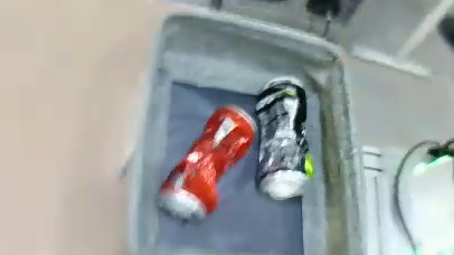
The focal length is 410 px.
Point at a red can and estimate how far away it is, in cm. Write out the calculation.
Position in the image: (187, 192)
Edge pixels: (176, 215), (245, 112)
Size in the image = √((245 − 176)² + (215 − 112)²) = 124 px
True size ≈ 12.8 cm
Depth = focal length × true size / size in the image = 410 × 12.8 / 124 = 42.3 cm
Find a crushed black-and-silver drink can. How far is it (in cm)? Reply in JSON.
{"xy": [284, 158], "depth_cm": 41.9}
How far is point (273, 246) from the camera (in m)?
0.44
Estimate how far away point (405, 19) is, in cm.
202.0
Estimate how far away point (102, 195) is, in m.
0.41
